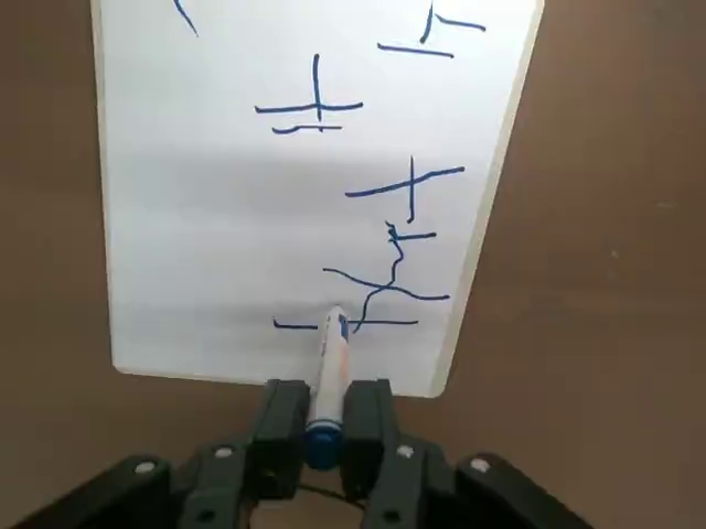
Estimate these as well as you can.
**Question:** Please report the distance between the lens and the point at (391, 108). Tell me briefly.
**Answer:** The point at (391, 108) lies at roughly 9.0 inches from the camera.

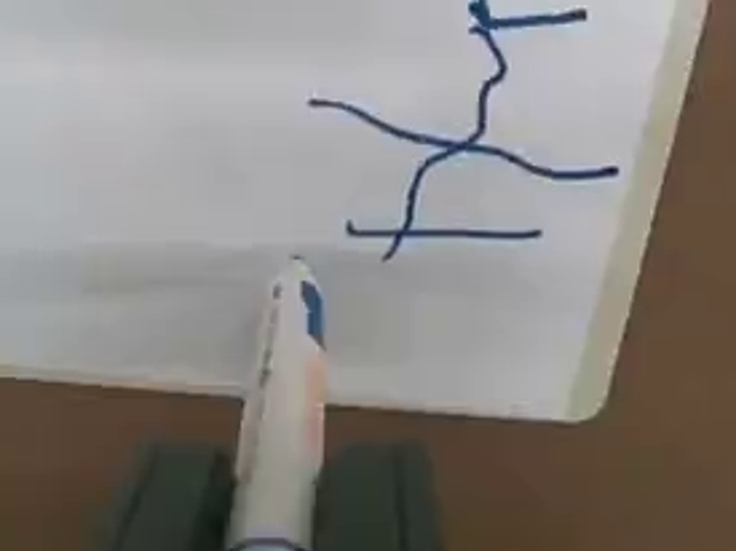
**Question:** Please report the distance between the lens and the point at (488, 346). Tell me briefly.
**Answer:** The point at (488, 346) lies at roughly 11.5 inches from the camera.

